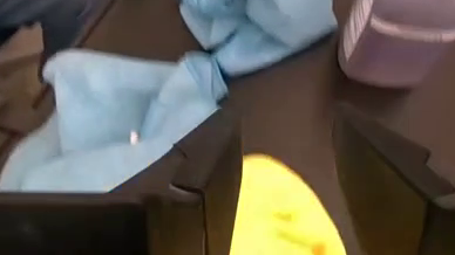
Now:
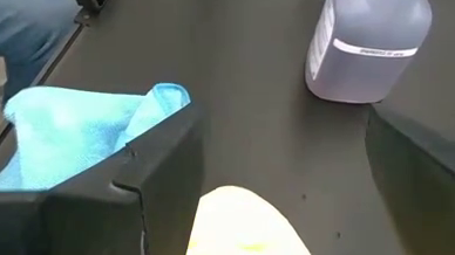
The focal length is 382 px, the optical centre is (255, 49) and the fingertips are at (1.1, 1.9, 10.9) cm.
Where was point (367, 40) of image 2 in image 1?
[407, 21]
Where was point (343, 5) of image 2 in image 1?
out of view
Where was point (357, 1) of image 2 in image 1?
out of view
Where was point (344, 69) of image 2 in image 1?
[379, 51]
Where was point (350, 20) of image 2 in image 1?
[389, 0]
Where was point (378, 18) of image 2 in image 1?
out of view
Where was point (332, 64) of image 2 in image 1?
[367, 46]
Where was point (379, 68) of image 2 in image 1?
[415, 52]
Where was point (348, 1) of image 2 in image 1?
out of view
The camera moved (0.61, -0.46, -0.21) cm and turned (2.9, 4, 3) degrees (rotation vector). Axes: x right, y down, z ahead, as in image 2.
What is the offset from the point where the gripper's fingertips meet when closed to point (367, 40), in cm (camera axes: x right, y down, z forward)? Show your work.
In image 1: (407, 21)
Lens distortion: small
With the camera's turn undone = (407, 21) rotated by (-2.9, -4, -3) degrees = (375, 34)
Shift in x = 375 - 367 = 8 px, too small to triangulate
Estimated depth ≈ 32.9 cm
Right of the camera = (x - centre x) · depth / focal length = (367 - 255) · 32.9 / 382 = 9.6 cm
Down from the camera = (y - centre y) · depth / focal length = (40 - 49) · 32.9 / 382 = -0.8 cm
Offset = (right, down, depth) - fingertips = (9.6, -0.8, 32.9) - (1.1, 1.9, 10.9) = (8.5, -2.7, 22.0) cm
If I closed now, would that point be between the fingertips? no
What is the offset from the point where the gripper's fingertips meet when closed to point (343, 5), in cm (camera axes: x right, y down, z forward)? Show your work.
In image 1: out of view, so can't triangulate
Estimated depth ≈ 33.2 cm
Right of the camera = (x - centre x) · depth / focal length = (343 - 255) · 33.2 / 382 = 7.6 cm
Down from the camera = (y - centre y) · depth / focal length = (5 - 49) · 33.2 / 382 = -3.8 cm
Offset = (right, down, depth) - fingertips = (7.6, -3.8, 33.2) - (1.1, 1.9, 10.9) = (6.5, -5.7, 22.3) cm
If I closed now, would that point be between the fingertips? no
